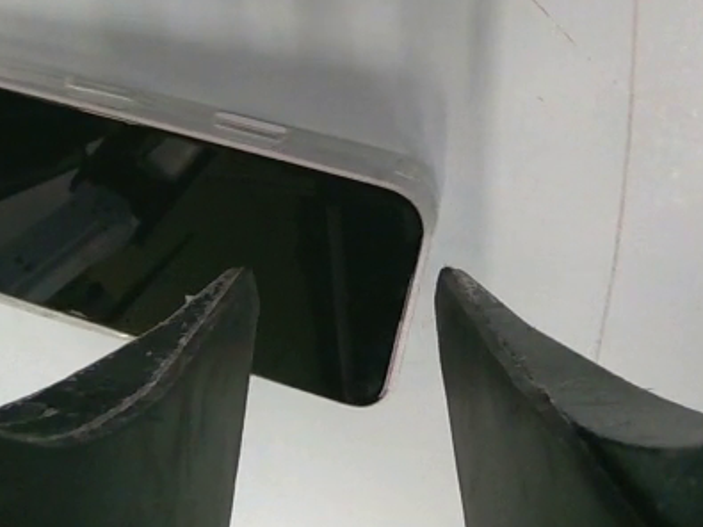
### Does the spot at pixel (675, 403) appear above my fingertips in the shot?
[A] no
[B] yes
A

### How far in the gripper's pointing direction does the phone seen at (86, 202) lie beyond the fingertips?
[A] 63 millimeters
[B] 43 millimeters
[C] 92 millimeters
B

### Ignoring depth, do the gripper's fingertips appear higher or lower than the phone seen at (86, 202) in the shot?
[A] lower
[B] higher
A

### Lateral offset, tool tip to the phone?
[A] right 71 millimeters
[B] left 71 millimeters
B

